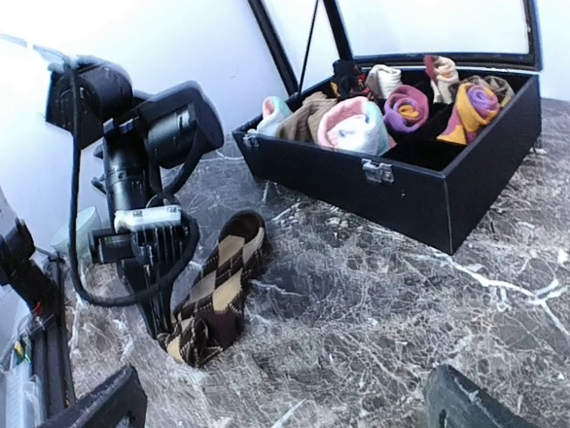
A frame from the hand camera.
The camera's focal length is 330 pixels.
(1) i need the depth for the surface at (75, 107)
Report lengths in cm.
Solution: 23.6
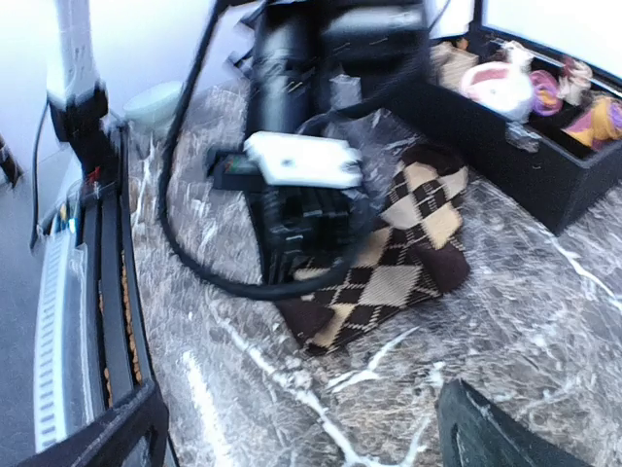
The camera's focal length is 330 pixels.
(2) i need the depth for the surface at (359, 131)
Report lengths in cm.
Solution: 39.8
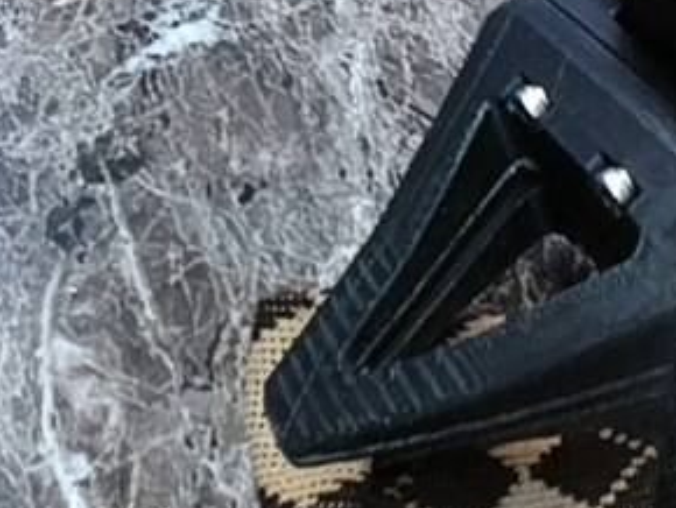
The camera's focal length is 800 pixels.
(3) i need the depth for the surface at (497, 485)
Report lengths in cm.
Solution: 14.0
